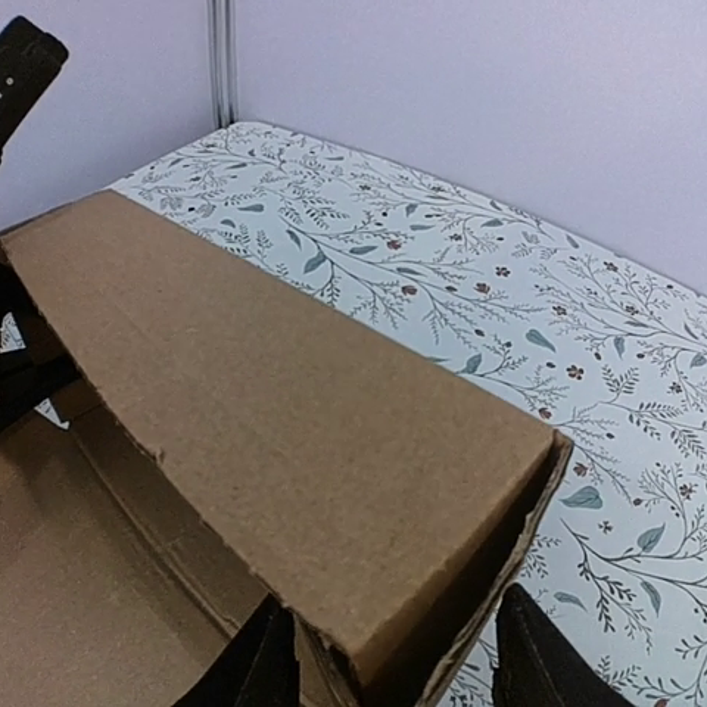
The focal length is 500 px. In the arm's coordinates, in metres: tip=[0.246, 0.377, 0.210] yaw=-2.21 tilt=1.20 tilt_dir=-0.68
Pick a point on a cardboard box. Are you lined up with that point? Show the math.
Cardboard box: at (257, 445)
Spot straight below the gripper: (393, 609)
Gap right in the image: about -0.023 m
Gap up in the image: about 0.014 m
Image right, in the arm's axes = (cos(yaw), sin(yaw)) = (cos(-2.21), sin(-2.21)) = (-0.597, -0.803)
Image up, in the arm's axes = (-sin(yaw), cos(yaw)) = (0.803, -0.597)
Move = gap right * image right + gap up * image up = -0.023 * (-0.597, -0.803) + 0.014 * (0.803, -0.597) = (0.025, 0.010) m
New position = tip + move = (0.246, 0.377) + (0.025, 0.010) = (0.271, 0.387) m
Distance to move = sqrt(0.025^2 + 0.010^2) = 0.027 m
Lined up (within 0.02 m)? 0.027 >= 0.02, so no
